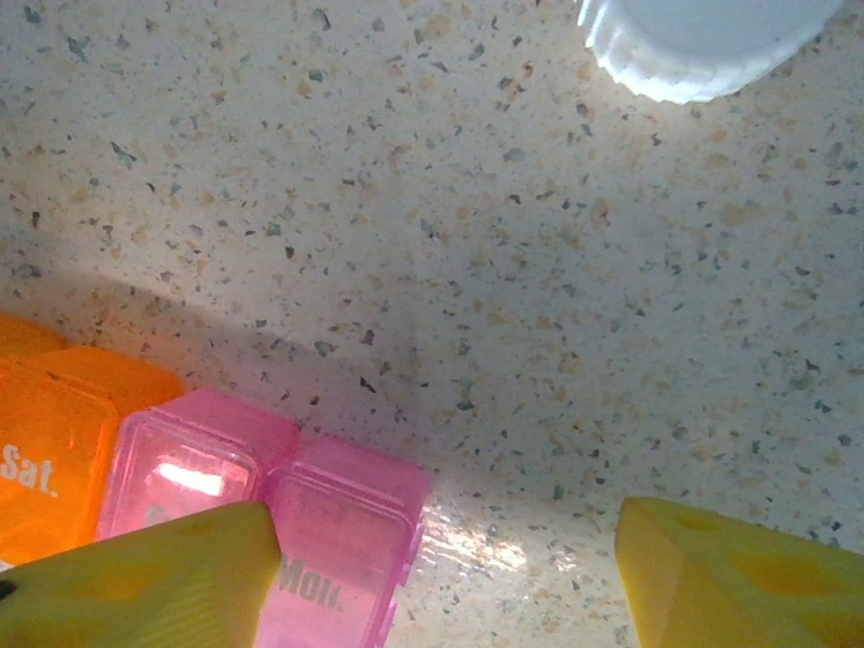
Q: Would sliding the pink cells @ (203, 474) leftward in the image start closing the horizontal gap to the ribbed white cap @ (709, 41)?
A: no
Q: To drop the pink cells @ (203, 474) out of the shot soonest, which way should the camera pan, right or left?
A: right
